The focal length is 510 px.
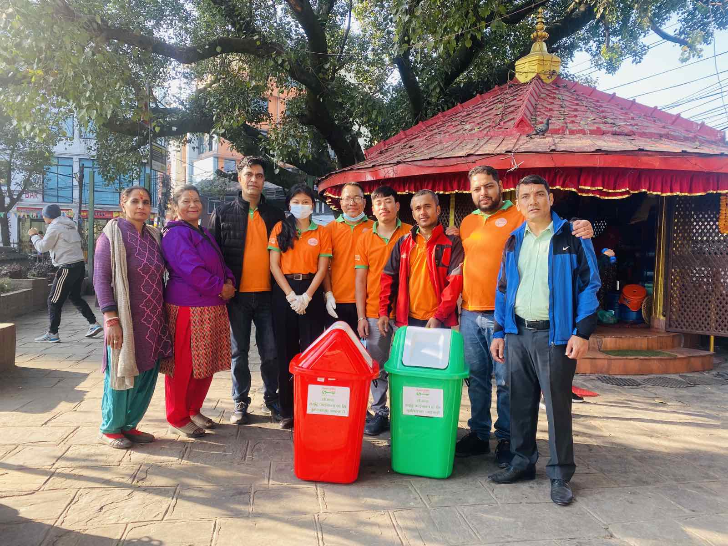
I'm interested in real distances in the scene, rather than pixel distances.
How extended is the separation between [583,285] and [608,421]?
211 centimetres

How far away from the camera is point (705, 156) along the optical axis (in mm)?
5219

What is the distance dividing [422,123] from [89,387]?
20.4ft

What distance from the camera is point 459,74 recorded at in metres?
10.5

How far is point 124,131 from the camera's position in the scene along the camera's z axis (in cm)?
1022

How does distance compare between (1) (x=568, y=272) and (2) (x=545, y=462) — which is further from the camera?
(2) (x=545, y=462)

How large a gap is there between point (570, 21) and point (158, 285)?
10124 mm

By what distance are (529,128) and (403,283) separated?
10.5ft

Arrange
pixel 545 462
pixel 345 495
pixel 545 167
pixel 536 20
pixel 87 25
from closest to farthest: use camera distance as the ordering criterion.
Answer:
1. pixel 345 495
2. pixel 545 462
3. pixel 545 167
4. pixel 87 25
5. pixel 536 20

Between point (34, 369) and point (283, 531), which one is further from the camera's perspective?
point (34, 369)

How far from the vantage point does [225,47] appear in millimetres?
8469

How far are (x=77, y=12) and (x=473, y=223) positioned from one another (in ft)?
19.9

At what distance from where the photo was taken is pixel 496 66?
10742 mm

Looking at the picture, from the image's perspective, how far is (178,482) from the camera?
3.07 metres

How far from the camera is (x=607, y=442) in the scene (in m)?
3.94

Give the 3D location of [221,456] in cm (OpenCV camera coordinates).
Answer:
(-97, 125, 349)

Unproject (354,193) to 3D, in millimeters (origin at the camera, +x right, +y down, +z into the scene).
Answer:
(-75, -637, 4098)

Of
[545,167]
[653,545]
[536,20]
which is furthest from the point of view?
[536,20]

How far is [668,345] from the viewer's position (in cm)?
679

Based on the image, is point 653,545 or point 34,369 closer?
point 653,545

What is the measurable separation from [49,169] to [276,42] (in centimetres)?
2367

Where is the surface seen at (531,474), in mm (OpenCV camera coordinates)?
(1056, 1268, 3219)

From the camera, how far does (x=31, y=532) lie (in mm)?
2492
